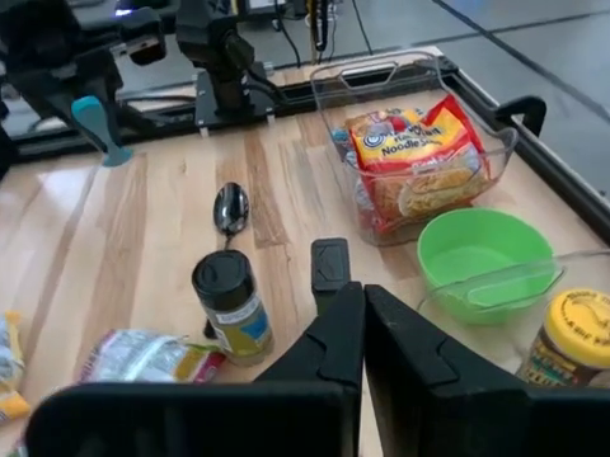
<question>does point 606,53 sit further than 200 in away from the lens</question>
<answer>no</answer>
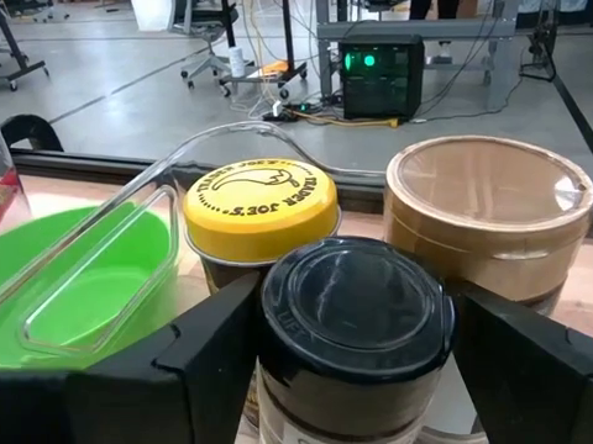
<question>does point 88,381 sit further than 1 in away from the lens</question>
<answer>yes</answer>
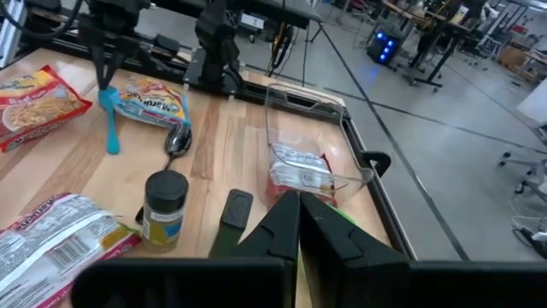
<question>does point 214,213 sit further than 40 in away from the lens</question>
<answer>no</answer>
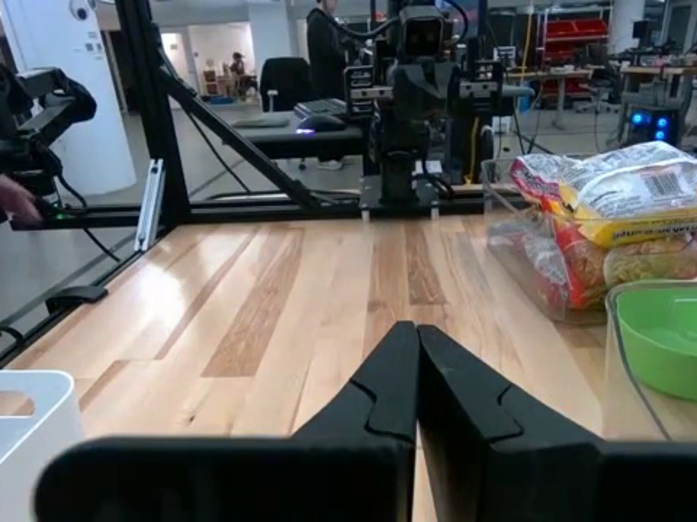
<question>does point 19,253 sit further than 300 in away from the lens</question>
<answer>no</answer>
